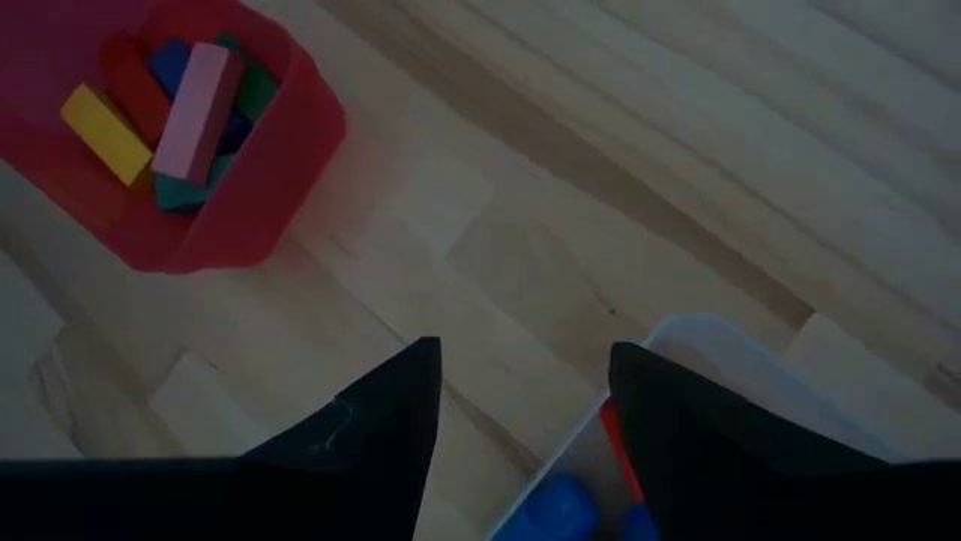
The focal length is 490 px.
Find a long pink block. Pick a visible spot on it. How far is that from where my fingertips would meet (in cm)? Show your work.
Where the fingertips would meet: pixel (532, 356), depth: about 10.9 cm
Long pink block: pixel (201, 105), depth: about 25.9 cm
Forward = object depth - fingertip depth = 25.9 - 10.9 = 15.0 cm
Right of the fingertips: about -16.2 cm
Down from the fingertips: about -10.8 cm
Total distance = sqrt(forward^2 + right^2 + down^2) = sqrt(15.0^2 + (-16.2)^2 + (-10.8)^2) = 24.6 cm
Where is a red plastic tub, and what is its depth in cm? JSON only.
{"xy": [54, 30], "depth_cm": 27.7}
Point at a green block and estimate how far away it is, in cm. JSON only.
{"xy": [259, 84], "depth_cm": 27.0}
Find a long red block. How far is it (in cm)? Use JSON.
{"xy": [135, 90], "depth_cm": 28.7}
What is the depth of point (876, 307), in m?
0.214
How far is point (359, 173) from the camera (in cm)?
27.1
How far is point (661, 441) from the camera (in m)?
0.082
